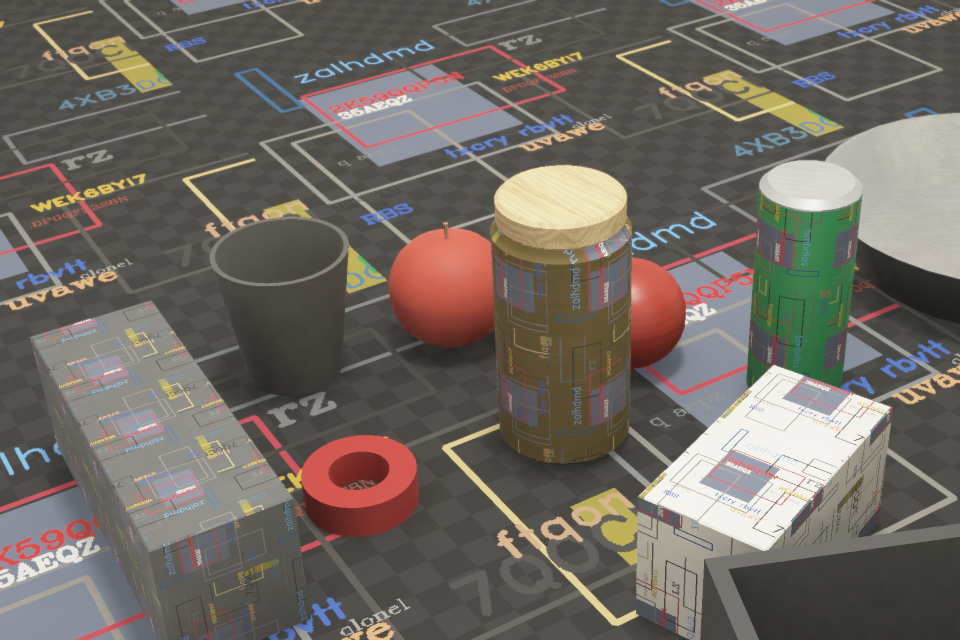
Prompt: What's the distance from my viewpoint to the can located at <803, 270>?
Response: 76 cm.

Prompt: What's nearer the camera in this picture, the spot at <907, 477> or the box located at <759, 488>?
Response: The box located at <759, 488>.

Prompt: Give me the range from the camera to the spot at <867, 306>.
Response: 90 cm.

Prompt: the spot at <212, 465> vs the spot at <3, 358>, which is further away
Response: The spot at <3, 358>.

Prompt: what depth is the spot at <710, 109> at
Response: 115 cm.

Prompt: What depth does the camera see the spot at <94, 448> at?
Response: 69 cm.

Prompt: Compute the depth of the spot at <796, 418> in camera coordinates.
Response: 69 cm.

